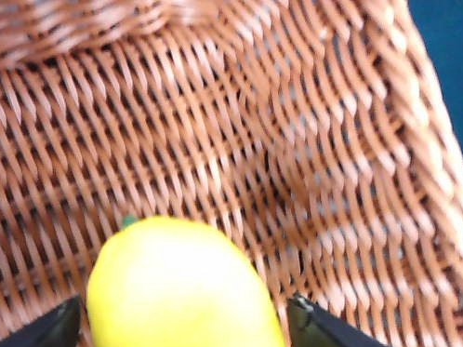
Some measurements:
What planar nudge makes the fingers point straight at the brown wicker basket at (159,139)? Give it in centimetres. Positive means right and down.
(-1.1, -4.4)

How far the fingers are from the yellow lemon at (188,336)? Give it in centimetres.
1.2

